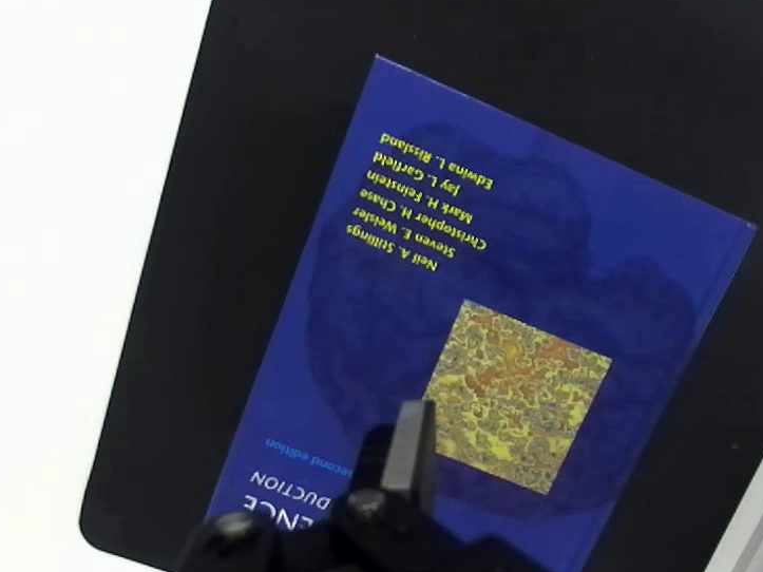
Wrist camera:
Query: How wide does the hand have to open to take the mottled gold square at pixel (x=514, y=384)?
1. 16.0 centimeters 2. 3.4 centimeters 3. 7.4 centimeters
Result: 3
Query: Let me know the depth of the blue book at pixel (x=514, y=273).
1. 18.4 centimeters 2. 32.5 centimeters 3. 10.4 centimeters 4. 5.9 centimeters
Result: 2
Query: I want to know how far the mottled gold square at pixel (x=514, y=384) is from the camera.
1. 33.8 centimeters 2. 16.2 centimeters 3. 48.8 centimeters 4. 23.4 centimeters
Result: 1
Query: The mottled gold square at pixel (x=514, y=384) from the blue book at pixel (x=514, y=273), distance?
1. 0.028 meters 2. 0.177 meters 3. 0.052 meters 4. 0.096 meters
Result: 3
